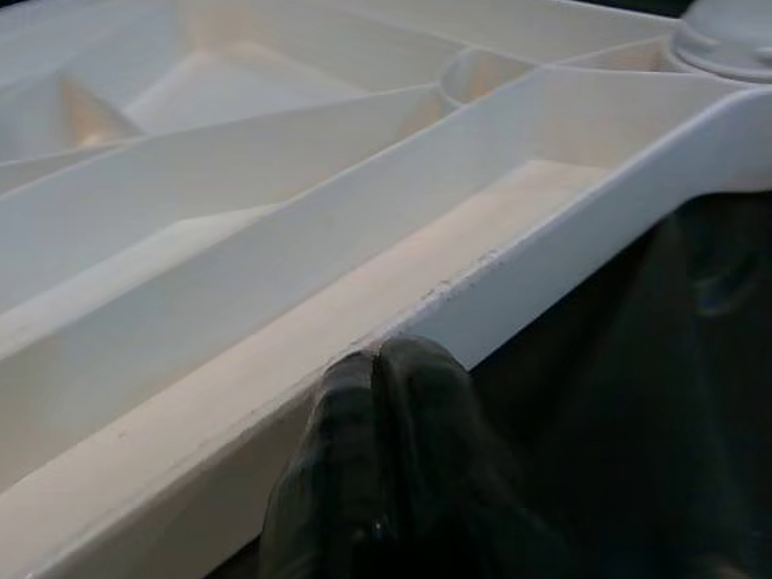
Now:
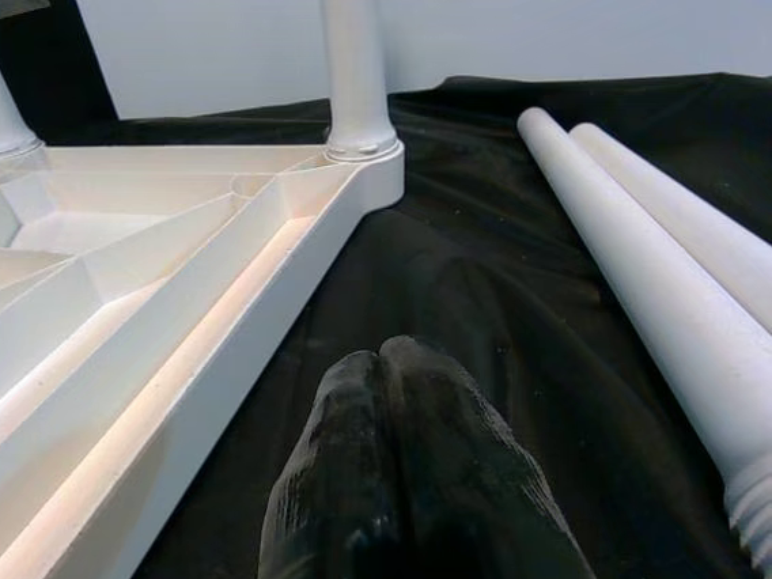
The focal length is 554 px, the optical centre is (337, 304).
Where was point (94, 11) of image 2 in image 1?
out of view
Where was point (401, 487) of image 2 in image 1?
on the gripper
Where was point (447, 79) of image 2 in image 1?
out of view
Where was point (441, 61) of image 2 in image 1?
out of view
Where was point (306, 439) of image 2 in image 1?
on the gripper
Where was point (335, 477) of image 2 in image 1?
on the gripper
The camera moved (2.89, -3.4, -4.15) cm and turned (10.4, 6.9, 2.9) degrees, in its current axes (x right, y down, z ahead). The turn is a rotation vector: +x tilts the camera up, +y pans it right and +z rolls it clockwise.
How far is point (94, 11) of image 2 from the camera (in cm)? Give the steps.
Match in image 1: out of view, so can't triangulate
Estimated depth: about 62.4 cm
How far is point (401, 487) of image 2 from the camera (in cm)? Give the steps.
Match in image 1: it moves with the camera, so can't triangulate
Estimated depth: about 6.2 cm
